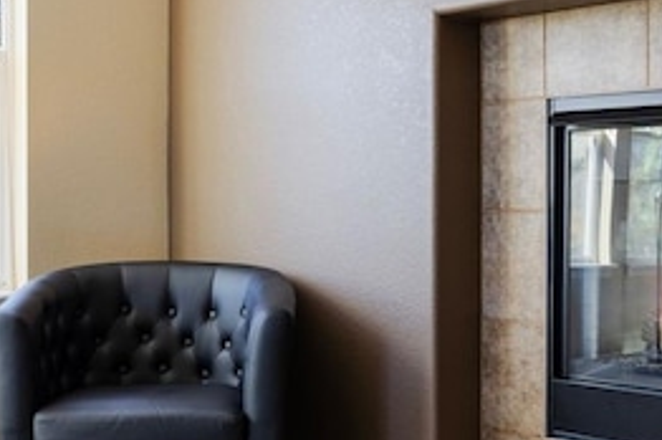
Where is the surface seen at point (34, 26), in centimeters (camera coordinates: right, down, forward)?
(-105, -69, 405)

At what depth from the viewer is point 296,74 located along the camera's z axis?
12.9ft

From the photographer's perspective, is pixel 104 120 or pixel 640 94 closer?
pixel 640 94

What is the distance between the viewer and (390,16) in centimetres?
364

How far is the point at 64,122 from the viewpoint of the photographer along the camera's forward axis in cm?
414

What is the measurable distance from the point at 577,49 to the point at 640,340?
2.89 ft

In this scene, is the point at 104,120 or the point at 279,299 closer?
the point at 279,299

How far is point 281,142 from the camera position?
157 inches

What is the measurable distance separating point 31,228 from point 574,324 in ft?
6.32

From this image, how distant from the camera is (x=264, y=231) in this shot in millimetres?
4063

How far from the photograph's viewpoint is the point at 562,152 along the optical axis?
346 centimetres

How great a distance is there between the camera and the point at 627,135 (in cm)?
333

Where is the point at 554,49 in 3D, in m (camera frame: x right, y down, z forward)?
(0.68, -0.52, 3.43)

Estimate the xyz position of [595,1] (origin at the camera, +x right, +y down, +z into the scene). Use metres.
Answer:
(0.77, -0.63, 3.28)

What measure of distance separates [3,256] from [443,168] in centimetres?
166

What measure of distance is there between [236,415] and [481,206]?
1034 millimetres

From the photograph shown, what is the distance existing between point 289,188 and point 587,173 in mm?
1069

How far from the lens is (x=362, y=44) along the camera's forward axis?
3725 millimetres

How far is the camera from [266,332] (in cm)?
338

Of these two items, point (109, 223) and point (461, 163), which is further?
point (109, 223)

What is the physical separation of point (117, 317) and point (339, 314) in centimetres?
75
